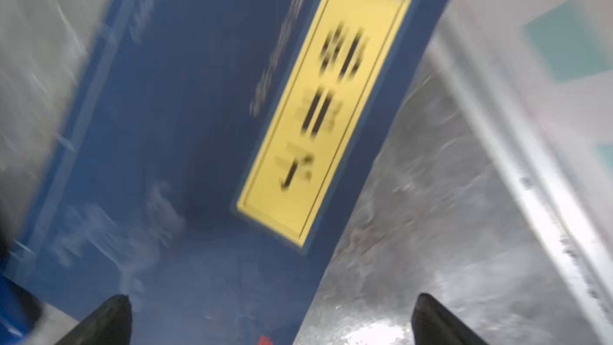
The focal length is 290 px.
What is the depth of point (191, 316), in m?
0.122
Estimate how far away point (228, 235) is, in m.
0.119
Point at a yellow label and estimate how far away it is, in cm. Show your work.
Location: (360, 14)
Opposite edges: (286, 85), (359, 118)
Apparent size = sqrt((359 - 286)^2 + (118 - 85)^2) = 80 px
True size: about 3.0 cm
Distance = focal length * true size / apparent size = 290 * 3.0 / 80 = 10.9 cm
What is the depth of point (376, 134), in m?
0.103
